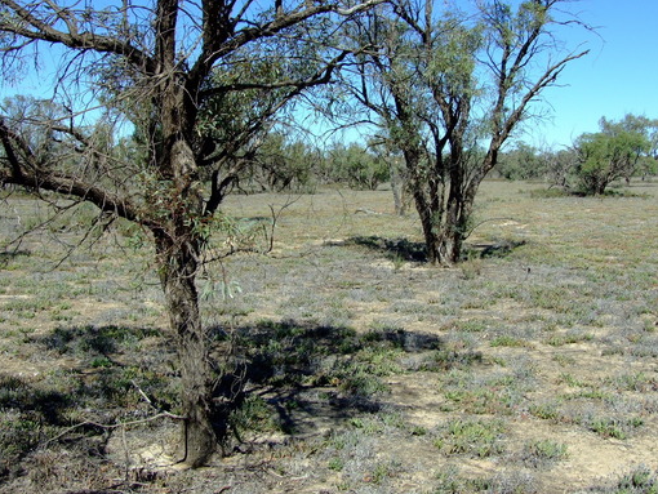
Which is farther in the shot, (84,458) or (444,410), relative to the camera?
(444,410)

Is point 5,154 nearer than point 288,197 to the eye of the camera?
Yes

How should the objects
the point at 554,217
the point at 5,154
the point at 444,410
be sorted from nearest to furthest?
the point at 5,154
the point at 444,410
the point at 554,217

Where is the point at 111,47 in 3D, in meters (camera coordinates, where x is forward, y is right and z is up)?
(5.63, -1.87, 1.72)

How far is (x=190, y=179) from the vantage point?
5.79m

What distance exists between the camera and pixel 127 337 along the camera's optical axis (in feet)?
34.6

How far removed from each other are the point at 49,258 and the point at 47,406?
12771 mm

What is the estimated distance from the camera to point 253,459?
254 inches

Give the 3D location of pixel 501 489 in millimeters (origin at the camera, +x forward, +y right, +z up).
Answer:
(5763, 1475, -2078)

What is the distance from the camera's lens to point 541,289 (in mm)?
15186

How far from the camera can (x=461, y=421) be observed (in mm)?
7425

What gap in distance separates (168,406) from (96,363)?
7.02ft

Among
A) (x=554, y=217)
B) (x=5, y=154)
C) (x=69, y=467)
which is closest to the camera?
(x=5, y=154)

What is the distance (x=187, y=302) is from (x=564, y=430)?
4.27 metres

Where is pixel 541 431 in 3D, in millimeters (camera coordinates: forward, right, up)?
(7194, 2270, -1973)

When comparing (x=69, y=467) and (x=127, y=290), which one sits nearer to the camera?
(x=69, y=467)

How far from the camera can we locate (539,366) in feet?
31.5

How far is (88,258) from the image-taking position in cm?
1908

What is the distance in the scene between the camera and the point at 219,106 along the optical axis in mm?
6516

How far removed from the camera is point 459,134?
56.2ft

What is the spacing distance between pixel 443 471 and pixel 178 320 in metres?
2.80

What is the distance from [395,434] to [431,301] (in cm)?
737

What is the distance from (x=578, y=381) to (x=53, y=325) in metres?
8.41
